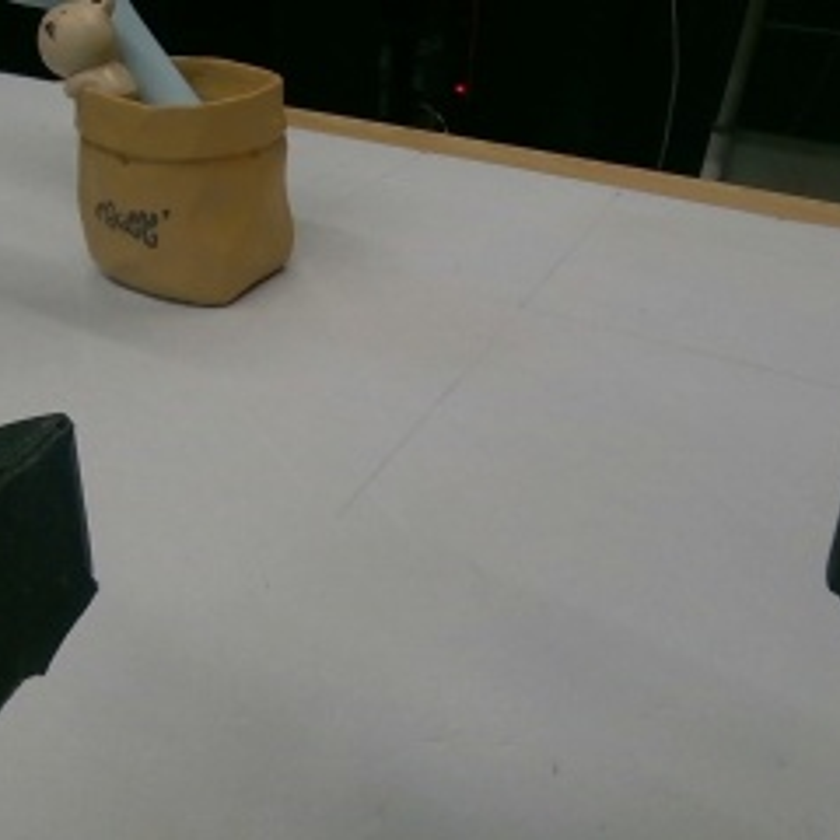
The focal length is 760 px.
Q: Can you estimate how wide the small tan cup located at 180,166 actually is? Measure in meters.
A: about 0.078 meters
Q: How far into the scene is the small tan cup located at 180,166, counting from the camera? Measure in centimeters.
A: about 26.4 centimeters
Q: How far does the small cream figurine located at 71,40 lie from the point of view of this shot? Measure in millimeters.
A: about 257 millimeters
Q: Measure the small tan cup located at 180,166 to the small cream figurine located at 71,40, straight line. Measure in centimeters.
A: about 5.4 centimeters
